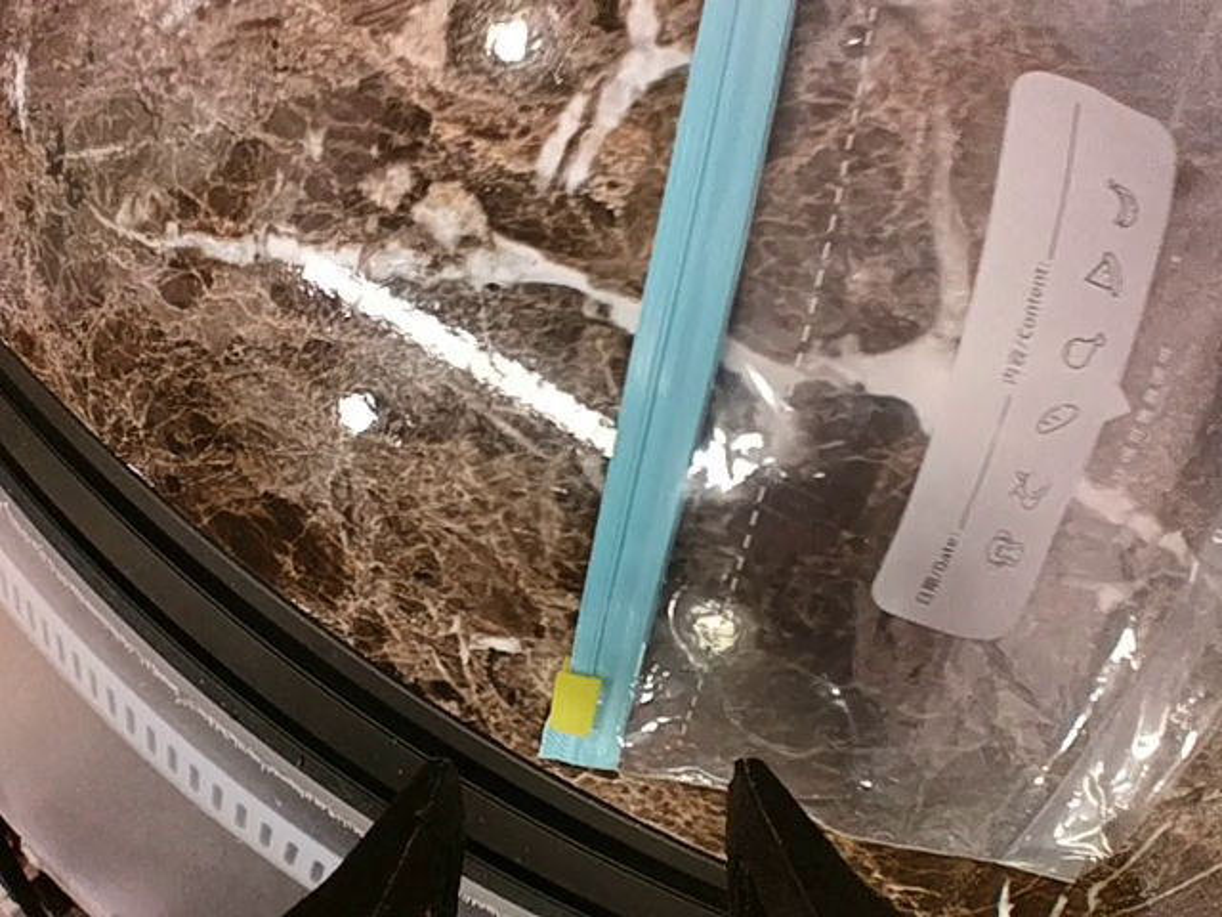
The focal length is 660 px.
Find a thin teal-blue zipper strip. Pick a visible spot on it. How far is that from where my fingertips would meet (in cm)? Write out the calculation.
Where the fingertips would meet: at (595, 792), depth ~ 9.4 cm
Thin teal-blue zipper strip: at (736, 75), depth ~ 8.4 cm
Ahead = object depth - fingertip depth = 8.4 - 9.4 = -1.0 cm
Right of the fingertips ~ 2.1 cm
Down from the fingertips ~ -10.9 cm
Total distance = sqrt(ahead**2 + right**2 + down**2) = sqrt((-1.0)**2 + 2.1**2 + (-10.9)**2) = 11.1 cm
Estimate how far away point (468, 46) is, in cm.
9.5
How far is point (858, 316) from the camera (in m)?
0.094
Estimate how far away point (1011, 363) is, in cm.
8.9
